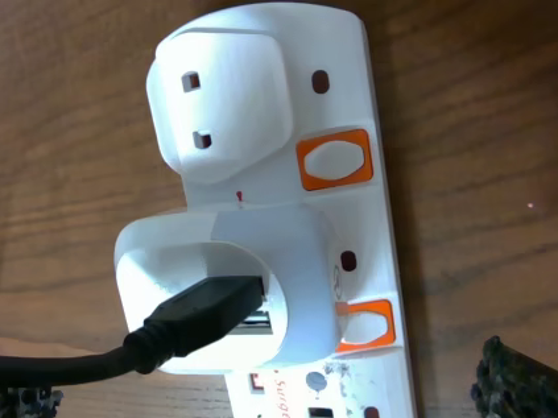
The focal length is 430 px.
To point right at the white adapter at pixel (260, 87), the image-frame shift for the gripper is up.
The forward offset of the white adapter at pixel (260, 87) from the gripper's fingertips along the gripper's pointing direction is 6.2 cm.
